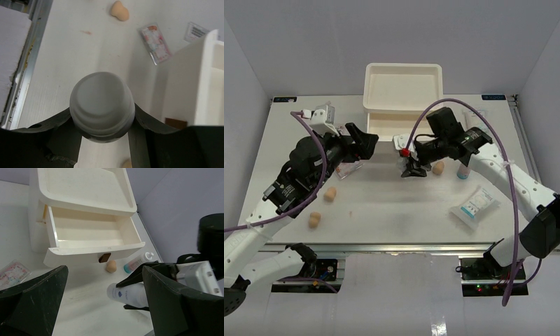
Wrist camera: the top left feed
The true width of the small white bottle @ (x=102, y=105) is 4 cm.
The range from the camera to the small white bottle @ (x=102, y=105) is 9 cm.
